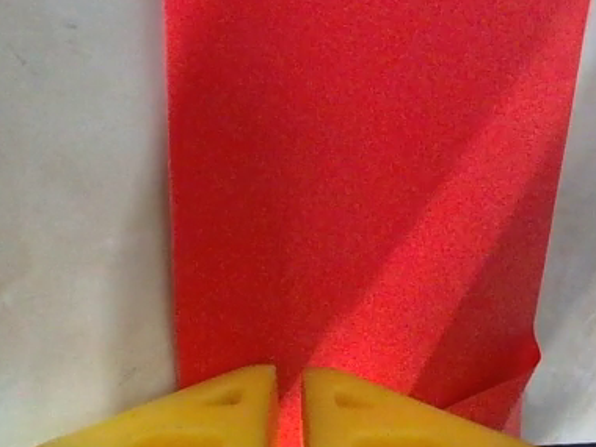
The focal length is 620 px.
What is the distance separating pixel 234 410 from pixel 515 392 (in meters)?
0.10

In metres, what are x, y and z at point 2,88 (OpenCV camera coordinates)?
(-0.028, -0.013, 0.057)

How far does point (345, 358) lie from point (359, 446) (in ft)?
0.12

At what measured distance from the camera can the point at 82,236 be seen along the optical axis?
0.221 ft

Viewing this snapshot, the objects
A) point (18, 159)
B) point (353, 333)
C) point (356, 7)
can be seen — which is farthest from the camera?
point (353, 333)

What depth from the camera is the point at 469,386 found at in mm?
141

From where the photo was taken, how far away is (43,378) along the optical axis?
0.07m

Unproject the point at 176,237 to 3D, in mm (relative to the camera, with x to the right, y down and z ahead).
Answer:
(-15, 2, 75)

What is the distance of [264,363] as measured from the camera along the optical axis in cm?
9.3

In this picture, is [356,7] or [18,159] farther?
[356,7]

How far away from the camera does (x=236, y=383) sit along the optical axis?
0.277 ft

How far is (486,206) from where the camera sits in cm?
12.1

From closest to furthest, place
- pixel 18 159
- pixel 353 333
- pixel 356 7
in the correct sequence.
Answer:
1. pixel 18 159
2. pixel 356 7
3. pixel 353 333

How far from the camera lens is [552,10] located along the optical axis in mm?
113

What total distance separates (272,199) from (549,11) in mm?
69

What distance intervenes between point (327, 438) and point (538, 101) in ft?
0.27

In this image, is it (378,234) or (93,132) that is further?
(378,234)

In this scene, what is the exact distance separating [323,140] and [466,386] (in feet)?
0.26

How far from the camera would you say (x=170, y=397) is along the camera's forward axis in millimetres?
80

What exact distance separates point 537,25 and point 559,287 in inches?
2.89

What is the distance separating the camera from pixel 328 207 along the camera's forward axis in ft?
0.30

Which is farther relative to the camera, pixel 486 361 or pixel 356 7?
pixel 486 361

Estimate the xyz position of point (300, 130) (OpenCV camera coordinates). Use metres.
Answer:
(0.000, -0.012, 0.082)
